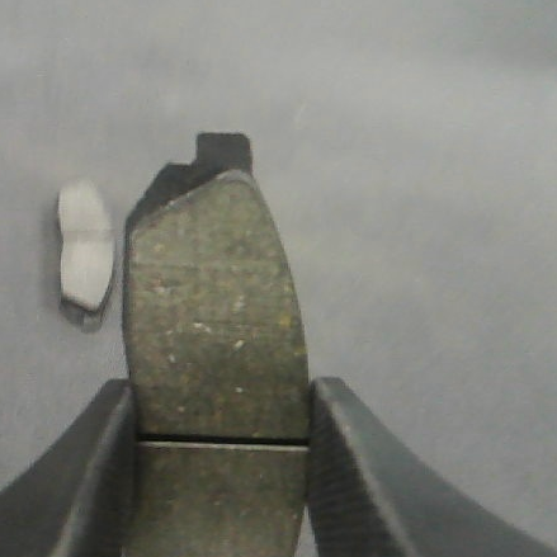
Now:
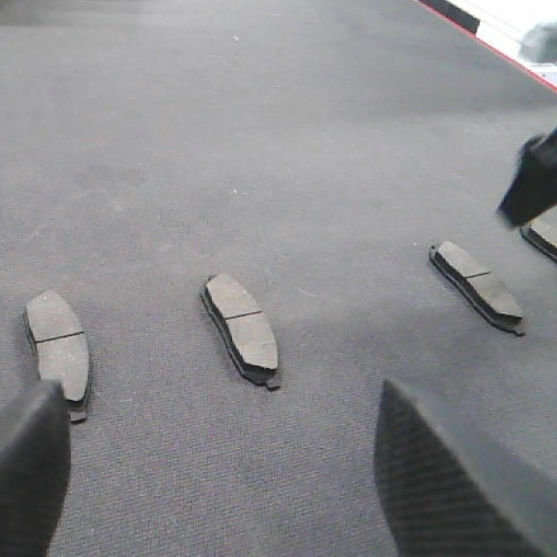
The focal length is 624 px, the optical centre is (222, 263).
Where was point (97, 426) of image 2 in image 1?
[107, 336]
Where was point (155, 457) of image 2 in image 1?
hidden
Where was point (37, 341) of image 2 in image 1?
[64, 231]
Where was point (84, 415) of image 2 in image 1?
[97, 323]
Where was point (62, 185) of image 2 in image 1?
[118, 67]
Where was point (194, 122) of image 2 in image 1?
[273, 20]
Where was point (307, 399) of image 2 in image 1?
[328, 352]
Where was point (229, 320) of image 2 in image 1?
hidden
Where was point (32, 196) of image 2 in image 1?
[85, 72]
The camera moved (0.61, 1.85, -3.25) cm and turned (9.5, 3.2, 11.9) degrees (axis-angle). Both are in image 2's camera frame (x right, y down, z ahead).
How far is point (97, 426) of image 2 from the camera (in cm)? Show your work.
In image 1: (107, 336)
Lens distortion: small
With the camera's turn undone = (107, 336) rotated by (-9.5, -3.2, -11.9) degrees = (95, 472)
Disparity in y = 472 − 426 = 46 px
Pixels from centre = 472 − 263 = 209 px
Depth = (focal length × move down − pixels from centre × move ahead) / disparity = (624 × 1.85 − 209 × (-3.25)) / 46 = (1154.4 − (-679.25)) / 46 = 1833.65 / 46 = 39.9 cm
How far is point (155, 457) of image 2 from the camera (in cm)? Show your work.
In image 1: hidden, so can't triangulate
Estimated depth ≈ 38.5 cm
